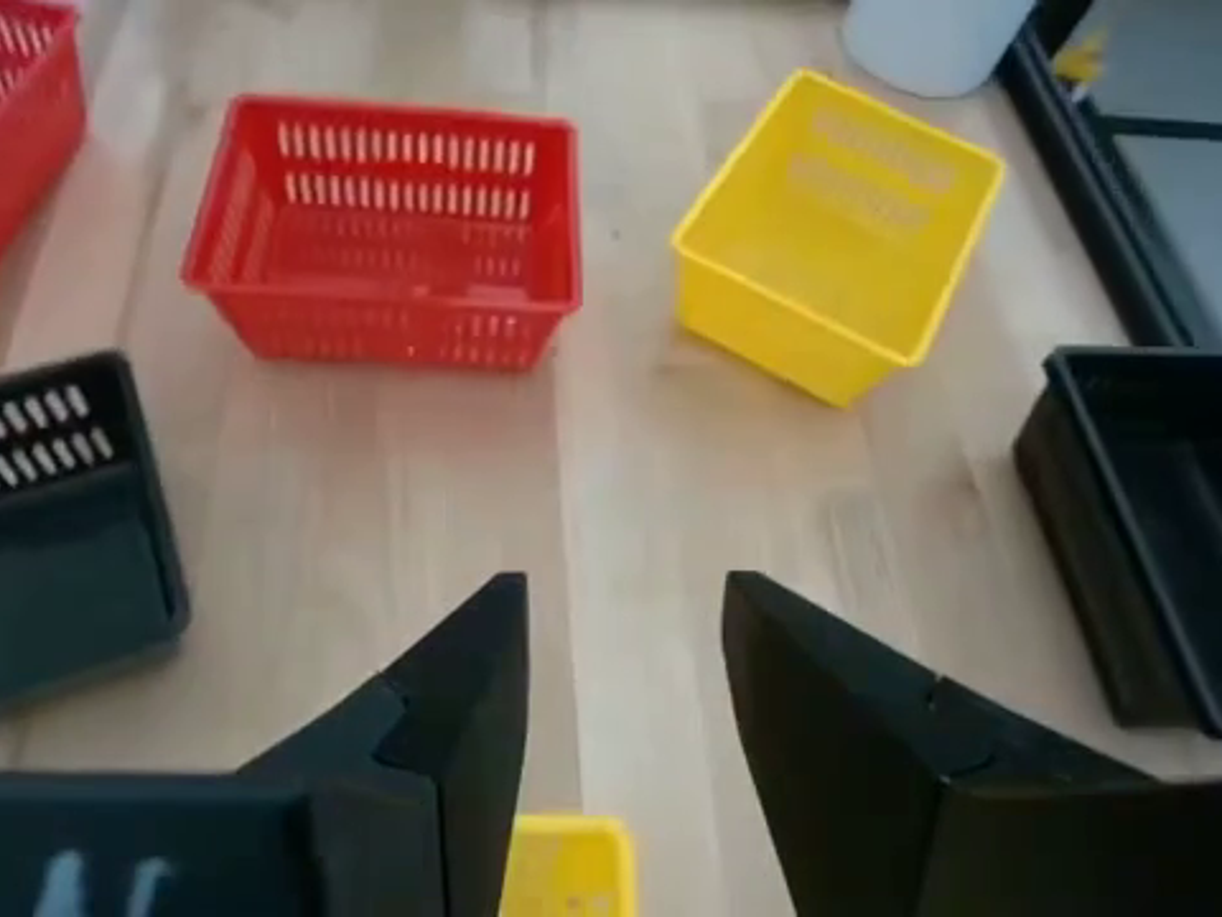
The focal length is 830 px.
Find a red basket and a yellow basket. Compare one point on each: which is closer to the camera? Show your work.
Red basket: at (385, 245), depth ≈ 38.9 cm
Yellow basket: at (833, 225), depth ≈ 43.2 cm
Comparison: 38.9 < 43.2
Answer: red basket
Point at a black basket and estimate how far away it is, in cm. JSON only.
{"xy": [1185, 457], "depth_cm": 36.5}
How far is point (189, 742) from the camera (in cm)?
27.5
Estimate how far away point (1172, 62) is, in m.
2.008
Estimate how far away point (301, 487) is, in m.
0.326
